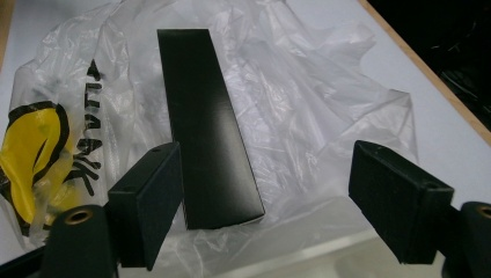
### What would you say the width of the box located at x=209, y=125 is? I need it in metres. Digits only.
0.046

